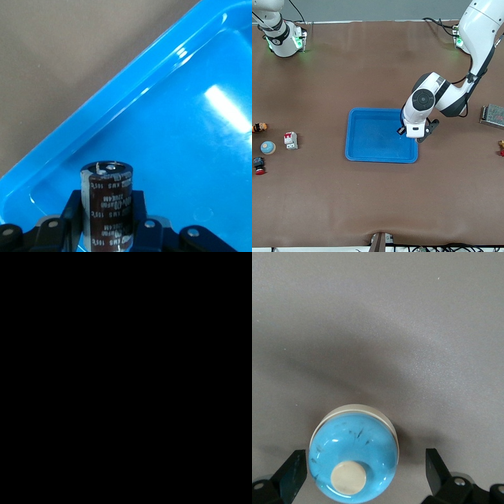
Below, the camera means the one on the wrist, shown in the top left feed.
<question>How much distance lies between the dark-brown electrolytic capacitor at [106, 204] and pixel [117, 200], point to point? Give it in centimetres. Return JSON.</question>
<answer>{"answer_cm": 0.6}</answer>
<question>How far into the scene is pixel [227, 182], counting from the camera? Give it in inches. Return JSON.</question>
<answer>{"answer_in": 8.1}</answer>
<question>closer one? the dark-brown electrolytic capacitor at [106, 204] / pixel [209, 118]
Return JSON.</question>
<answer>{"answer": "dark-brown electrolytic capacitor at [106, 204]"}</answer>
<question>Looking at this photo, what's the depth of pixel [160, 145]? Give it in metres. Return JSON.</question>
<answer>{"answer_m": 0.197}</answer>
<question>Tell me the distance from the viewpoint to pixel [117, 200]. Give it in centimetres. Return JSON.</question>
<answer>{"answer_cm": 13.9}</answer>
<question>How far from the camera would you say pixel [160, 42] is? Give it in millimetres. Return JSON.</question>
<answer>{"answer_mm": 149}</answer>
